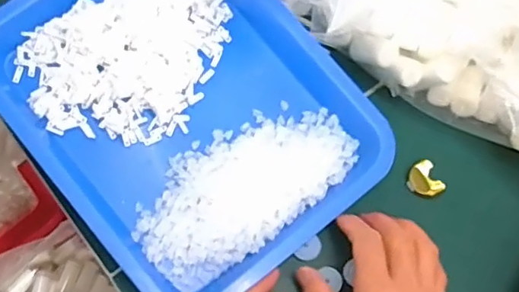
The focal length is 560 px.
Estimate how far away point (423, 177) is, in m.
0.418
